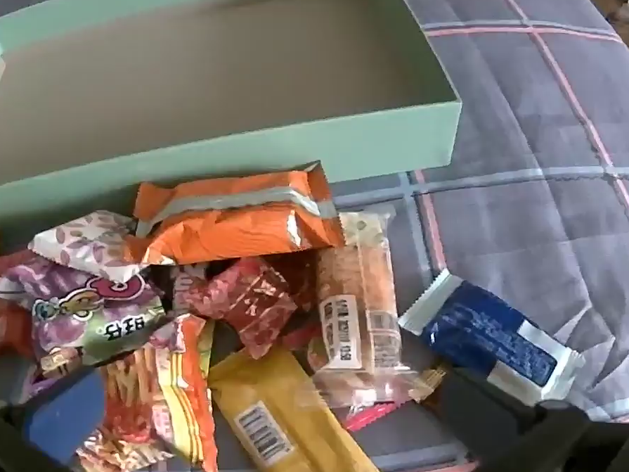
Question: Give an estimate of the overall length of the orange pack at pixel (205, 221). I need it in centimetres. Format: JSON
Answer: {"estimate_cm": 11.1}

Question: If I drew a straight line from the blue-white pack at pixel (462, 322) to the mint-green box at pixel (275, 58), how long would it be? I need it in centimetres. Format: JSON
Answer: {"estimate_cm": 26.4}

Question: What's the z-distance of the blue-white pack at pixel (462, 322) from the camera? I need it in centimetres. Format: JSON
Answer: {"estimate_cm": 25.8}

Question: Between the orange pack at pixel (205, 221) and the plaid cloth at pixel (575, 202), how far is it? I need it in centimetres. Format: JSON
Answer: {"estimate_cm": 24.1}

